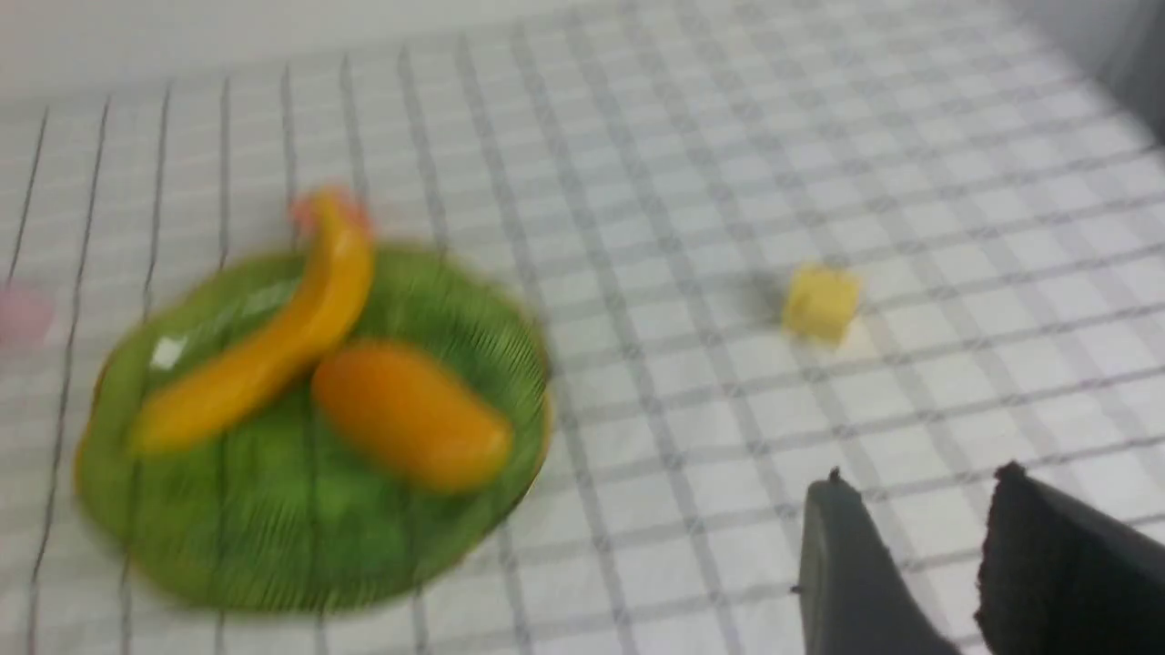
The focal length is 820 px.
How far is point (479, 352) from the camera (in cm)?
47.3
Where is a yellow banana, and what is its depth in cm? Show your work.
Pixel: (237, 383)
Edge pixels: (180, 449), (361, 224)
Apparent size = √((361 − 180)² + (449 − 224)²) = 289 px
True size ≈ 15.8 cm
Distance from the camera = focal length × true size / apparent size = 820 × 15.8 / 289 = 44.8 cm
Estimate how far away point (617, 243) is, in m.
0.513
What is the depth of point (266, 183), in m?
0.577
